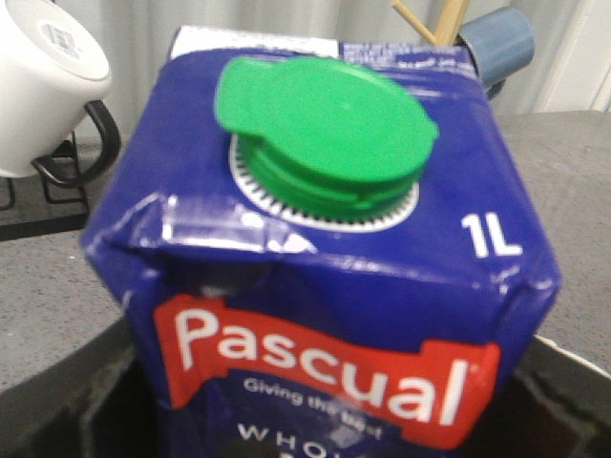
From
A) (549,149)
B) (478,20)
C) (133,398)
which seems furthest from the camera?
(549,149)

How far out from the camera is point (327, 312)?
60 millimetres

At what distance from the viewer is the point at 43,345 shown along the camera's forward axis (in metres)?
0.275

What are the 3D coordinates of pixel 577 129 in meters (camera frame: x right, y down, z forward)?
(0.421, -0.122, 0.733)

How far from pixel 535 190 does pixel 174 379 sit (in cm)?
54.5

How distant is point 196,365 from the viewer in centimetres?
7.0

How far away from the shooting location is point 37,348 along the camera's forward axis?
272 millimetres

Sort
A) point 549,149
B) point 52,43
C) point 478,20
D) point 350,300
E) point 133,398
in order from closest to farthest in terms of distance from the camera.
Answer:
point 350,300 < point 133,398 < point 52,43 < point 478,20 < point 549,149

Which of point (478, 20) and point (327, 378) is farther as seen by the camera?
point (478, 20)

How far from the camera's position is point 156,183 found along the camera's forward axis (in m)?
0.063

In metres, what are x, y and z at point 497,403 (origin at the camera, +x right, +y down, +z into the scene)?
(0.031, 0.031, 0.076)

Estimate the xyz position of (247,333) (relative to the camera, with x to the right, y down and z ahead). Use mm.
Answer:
(-8, 17, 65)

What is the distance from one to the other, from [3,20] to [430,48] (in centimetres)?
26.3

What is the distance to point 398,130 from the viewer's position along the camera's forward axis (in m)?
0.063

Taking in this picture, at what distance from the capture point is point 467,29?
1.432 ft

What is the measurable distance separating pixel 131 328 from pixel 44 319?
268 mm

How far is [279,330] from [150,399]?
0.037 meters

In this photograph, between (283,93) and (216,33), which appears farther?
(216,33)

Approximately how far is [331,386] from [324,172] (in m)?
0.033

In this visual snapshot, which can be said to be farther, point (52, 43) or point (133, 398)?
point (52, 43)

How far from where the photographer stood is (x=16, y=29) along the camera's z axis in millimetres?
262

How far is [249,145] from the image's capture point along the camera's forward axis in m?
0.062

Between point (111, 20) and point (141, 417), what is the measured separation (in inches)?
17.95
